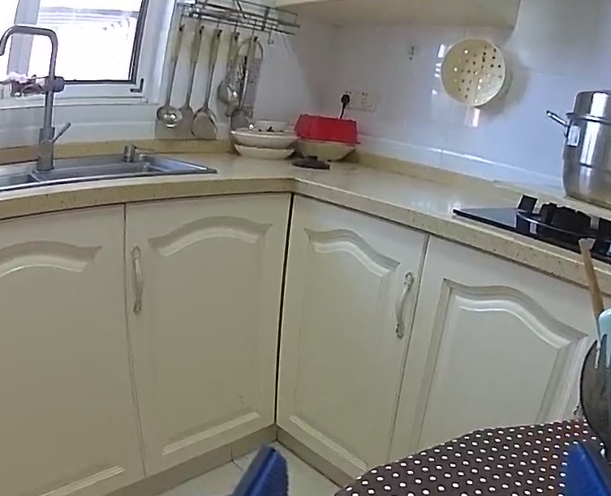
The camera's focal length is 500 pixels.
What's the distance to pixel (389, 299) from the camera position? No need to be exact.
It's roughly 99 cm from the lens.

Could you estimate how far pixel (364, 343) is from the camera? No need to be exact.
Maybe 106 cm.

Range to pixel (131, 182)? No need to be exact.
Roughly 92 cm.

From this vantage point, how far off is pixel (101, 45)? No need to be exact.
Close to 137 cm.

Compute the depth of pixel (203, 359) in camera coordinates. No need to be exact.
Roughly 113 cm from the viewpoint.

At what distance from the camera does pixel (212, 468) appear? No need to be exact.
Close to 121 cm.

How far from the camera would you say pixel (146, 472) is? No need to be exact.
Somewhere near 107 cm.

